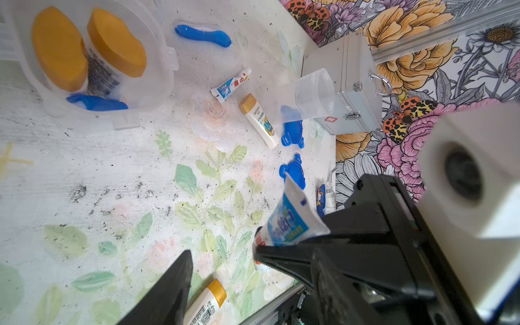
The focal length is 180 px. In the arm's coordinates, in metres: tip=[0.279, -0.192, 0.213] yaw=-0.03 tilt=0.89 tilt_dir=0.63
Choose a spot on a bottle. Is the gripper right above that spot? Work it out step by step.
Bottle: at (250, 106)
Going straight down, the gripper lands at: (144, 201)
Error right in the picture ≈ 0.179 m
Error up in the picture ≈ 0.153 m
Picture right, in the arm's axes = (cos(yaw), sin(yaw)) = (cos(-0.03), sin(-0.03)) = (1.000, -0.030)
Picture up, in the arm's axes = (-sin(yaw), cos(yaw)) = (0.030, 1.000)
Move = error right · picture right + error up · picture up = 0.179 · (1.000, -0.030) + 0.153 · (0.030, 1.000) = (0.184, 0.148) m
New position = tip + move = (0.279, -0.192) + (0.184, 0.148) = (0.463, -0.044) m
Distance to move = √(0.184² + 0.148²) = 0.236 m
Lined up (within 0.02 m)? 0.236 ≥ 0.02, so no
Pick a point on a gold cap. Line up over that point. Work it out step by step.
Gold cap: at (215, 287)
Going straight down, the gripper lands at: (144, 201)
Error right in the picture ≈ 0.100 m
Error up in the picture ≈ -0.142 m
Picture right, in the arm's axes = (cos(yaw), sin(yaw)) = (cos(-0.03), sin(-0.03)) = (1.000, -0.030)
Picture up, in the arm's axes = (-sin(yaw), cos(yaw)) = (0.030, 1.000)
Move = error right · picture right + error up · picture up = 0.100 · (1.000, -0.030) + (-0.142) · (0.030, 1.000) = (0.096, -0.145) m
New position = tip + move = (0.279, -0.192) + (0.096, -0.145) = (0.375, -0.337) m
Distance to move = √(0.096² + (-0.145)²) = 0.174 m
Lined up before moving (within 0.02 m)? 0.174 ≥ 0.02, so no
